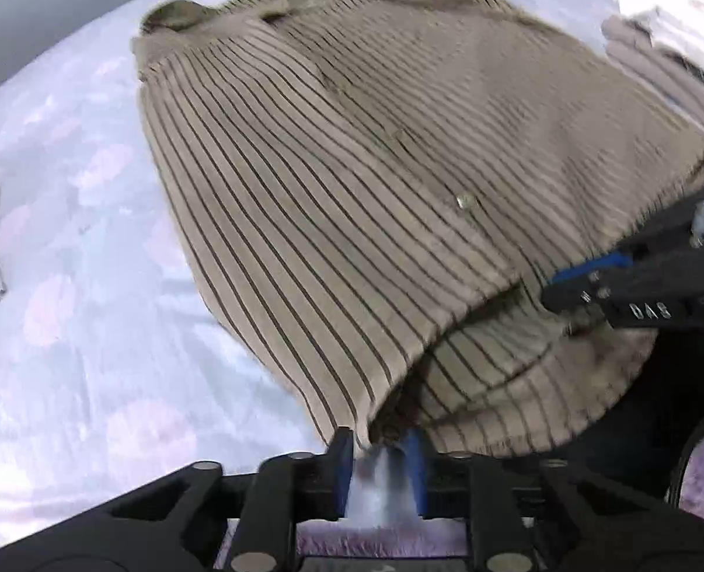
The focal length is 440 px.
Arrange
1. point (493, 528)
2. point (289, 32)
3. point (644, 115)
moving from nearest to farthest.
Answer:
point (493, 528), point (644, 115), point (289, 32)

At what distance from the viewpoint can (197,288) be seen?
0.257 meters

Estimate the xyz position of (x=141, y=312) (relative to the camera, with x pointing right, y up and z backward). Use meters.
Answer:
(-0.147, -0.015, -0.276)

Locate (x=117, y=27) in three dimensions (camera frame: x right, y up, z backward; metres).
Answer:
(-0.484, 0.536, -0.670)

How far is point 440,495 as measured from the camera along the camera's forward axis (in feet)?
0.264

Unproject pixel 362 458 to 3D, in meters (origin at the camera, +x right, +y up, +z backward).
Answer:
(0.004, -0.084, -0.200)

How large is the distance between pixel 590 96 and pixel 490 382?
1.023 feet

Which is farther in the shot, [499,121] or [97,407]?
[499,121]

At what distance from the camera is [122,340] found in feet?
0.885

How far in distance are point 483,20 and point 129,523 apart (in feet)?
1.801

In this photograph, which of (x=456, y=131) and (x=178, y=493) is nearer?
(x=178, y=493)

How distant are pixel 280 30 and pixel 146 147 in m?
0.216

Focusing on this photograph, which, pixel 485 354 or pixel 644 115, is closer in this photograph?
pixel 485 354

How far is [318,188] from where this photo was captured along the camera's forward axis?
0.923ft

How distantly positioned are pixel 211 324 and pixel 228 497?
191 millimetres

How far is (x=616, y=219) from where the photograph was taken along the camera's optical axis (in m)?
0.260

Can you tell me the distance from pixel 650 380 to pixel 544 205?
138 mm

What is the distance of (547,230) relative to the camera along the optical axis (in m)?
0.263

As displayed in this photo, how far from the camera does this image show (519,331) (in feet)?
0.709

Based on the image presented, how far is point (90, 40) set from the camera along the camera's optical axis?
67.4 centimetres

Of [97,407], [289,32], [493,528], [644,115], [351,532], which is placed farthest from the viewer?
[289,32]

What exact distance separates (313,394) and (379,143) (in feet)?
0.669

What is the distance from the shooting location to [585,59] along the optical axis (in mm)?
368
